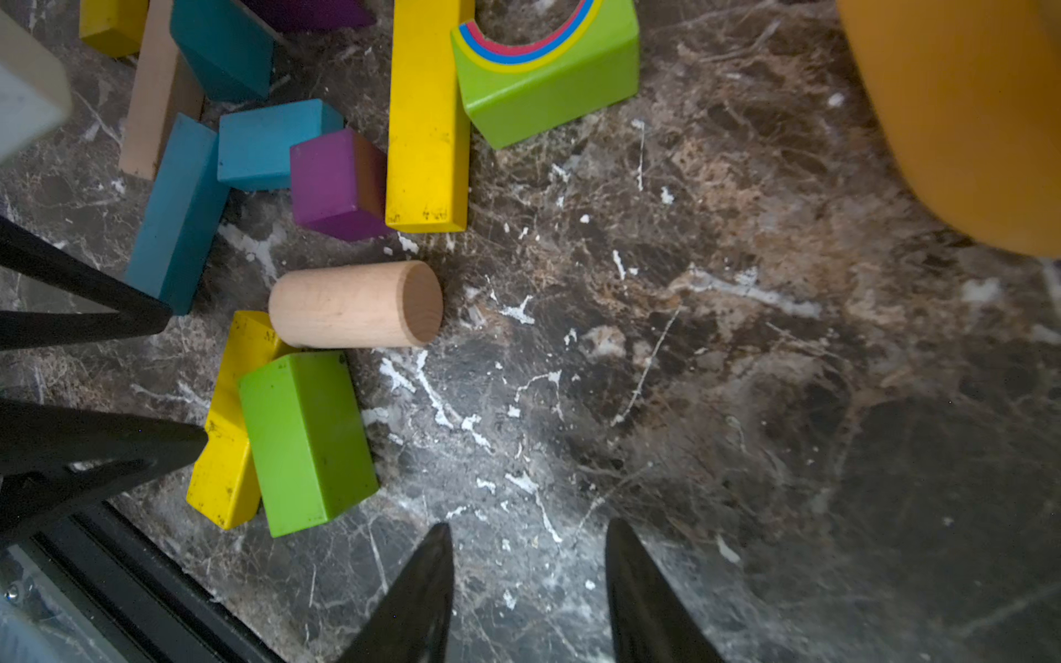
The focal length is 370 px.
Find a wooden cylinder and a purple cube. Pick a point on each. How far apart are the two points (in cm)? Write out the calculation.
Wooden cylinder: pixel (359, 305), depth ~ 13.2 cm
Purple cube: pixel (337, 164), depth ~ 13.7 cm
Gap in the image plane ~ 5.0 cm
Depth gap = 13.7 - 13.2 = 0.5 cm
Total distance = sqrt(gap in the image plane**2 + depth gap**2) = sqrt(5.0**2 + 0.5**2) = 5.0 cm
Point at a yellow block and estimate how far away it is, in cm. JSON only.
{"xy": [429, 120], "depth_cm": 14.3}
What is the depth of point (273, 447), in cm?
14.2
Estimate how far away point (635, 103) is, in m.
0.14
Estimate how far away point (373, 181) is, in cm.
14.5
